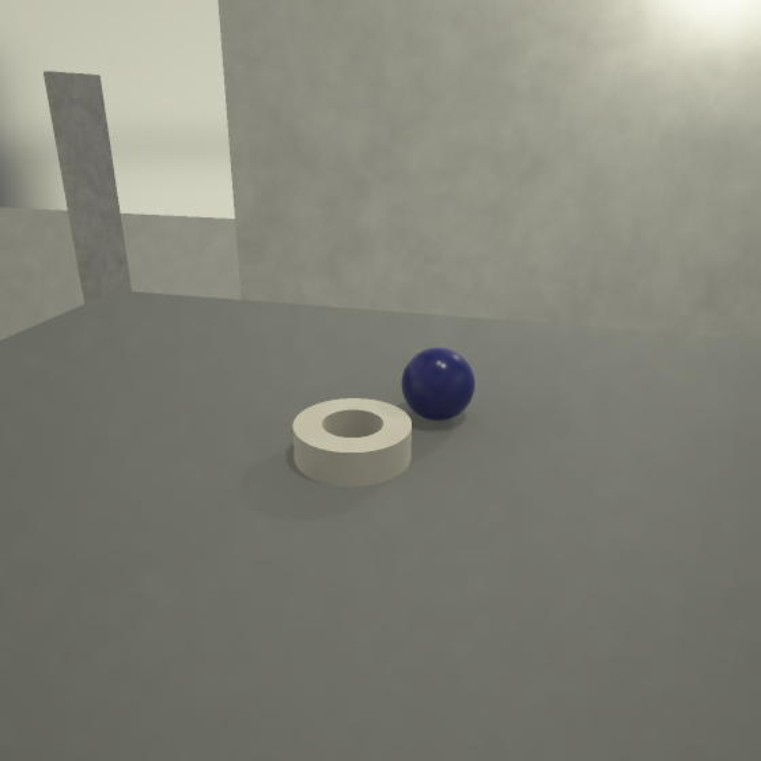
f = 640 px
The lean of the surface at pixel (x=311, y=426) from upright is 90°.
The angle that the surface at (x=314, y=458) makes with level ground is 90°.
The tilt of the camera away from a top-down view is 67°.
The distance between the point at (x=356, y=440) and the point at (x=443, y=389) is 7 centimetres.
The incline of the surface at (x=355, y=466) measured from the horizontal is 90°.
